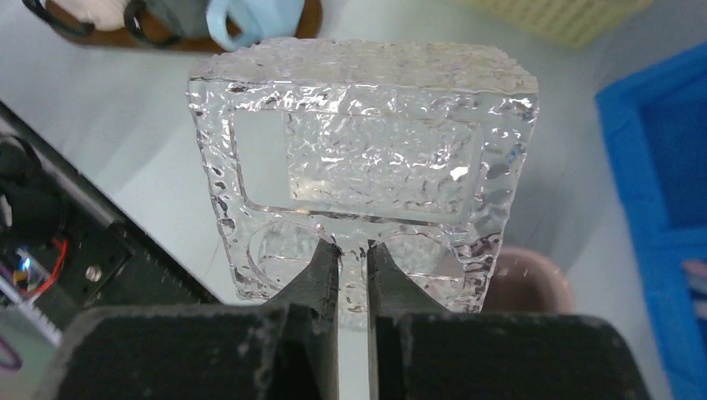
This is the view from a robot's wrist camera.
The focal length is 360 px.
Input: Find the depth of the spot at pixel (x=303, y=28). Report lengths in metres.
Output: 0.38
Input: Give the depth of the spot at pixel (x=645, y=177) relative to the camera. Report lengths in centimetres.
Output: 31
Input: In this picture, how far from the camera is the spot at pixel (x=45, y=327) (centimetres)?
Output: 37
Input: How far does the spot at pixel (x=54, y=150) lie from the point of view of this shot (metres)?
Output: 0.40
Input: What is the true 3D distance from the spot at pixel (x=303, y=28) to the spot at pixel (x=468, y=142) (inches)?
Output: 13
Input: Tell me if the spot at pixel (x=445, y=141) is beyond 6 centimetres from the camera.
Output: yes
